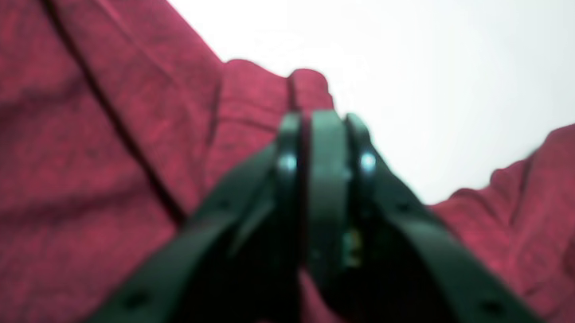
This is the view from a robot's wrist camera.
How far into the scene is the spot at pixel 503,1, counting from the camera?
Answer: 211 mm or so.
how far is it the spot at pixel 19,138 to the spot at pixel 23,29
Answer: 31 mm or so.
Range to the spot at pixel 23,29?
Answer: Depth: 124 mm.
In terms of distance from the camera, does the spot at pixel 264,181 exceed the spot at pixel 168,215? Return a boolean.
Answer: false
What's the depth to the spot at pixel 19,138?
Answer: The spot at pixel 19,138 sits about 119 mm away.
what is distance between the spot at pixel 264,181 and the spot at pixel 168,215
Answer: Estimated: 37 mm.
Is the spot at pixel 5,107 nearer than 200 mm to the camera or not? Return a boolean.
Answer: true
